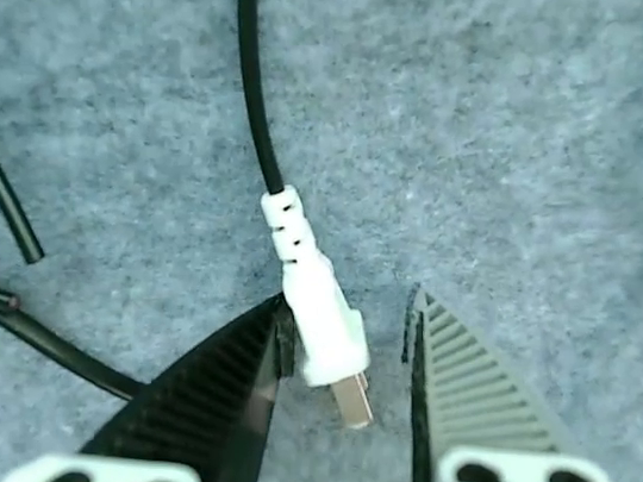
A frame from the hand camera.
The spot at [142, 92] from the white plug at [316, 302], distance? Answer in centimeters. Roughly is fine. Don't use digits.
six centimetres
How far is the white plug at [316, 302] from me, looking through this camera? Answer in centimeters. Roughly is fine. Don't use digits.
twelve centimetres
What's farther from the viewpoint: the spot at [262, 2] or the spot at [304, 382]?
the spot at [304, 382]
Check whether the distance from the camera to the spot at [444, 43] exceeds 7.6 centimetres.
yes
